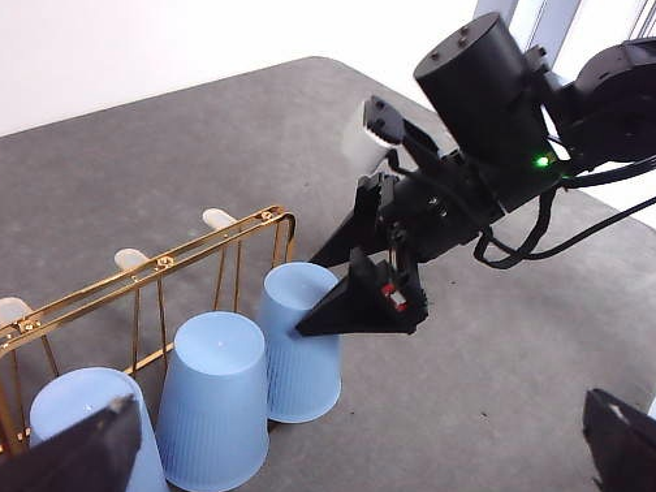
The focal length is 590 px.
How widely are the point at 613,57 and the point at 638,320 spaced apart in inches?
18.59

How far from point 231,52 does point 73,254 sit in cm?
51.7

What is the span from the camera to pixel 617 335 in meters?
0.687

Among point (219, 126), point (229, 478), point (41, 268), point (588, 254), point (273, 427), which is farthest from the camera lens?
point (219, 126)

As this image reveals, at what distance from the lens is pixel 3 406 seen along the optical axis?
0.346 metres

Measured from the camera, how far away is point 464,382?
0.589 meters

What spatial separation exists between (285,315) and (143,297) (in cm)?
23.7

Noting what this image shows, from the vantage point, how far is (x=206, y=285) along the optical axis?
0.633 meters

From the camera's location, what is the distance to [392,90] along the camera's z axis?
1.116m

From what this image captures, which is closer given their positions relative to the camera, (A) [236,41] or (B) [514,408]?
(B) [514,408]

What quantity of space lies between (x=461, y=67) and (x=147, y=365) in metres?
0.377

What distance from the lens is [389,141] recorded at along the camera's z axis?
1.268 ft

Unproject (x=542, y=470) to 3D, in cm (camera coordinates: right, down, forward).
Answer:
(19.4, 20.4, 52.1)

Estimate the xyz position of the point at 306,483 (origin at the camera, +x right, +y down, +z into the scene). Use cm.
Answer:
(-1.7, 19.3, 47.6)

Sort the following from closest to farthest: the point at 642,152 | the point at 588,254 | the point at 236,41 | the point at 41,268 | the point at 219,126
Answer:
the point at 642,152
the point at 41,268
the point at 588,254
the point at 219,126
the point at 236,41

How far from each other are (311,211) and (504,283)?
262mm

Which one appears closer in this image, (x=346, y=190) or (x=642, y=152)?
(x=642, y=152)

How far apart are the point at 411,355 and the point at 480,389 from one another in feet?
0.253

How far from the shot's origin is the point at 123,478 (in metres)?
0.115

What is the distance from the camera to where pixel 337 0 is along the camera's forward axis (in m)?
1.173

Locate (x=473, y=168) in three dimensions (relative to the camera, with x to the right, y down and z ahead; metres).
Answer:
(0.096, -0.051, 0.389)

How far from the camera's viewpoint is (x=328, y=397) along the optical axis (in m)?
0.480
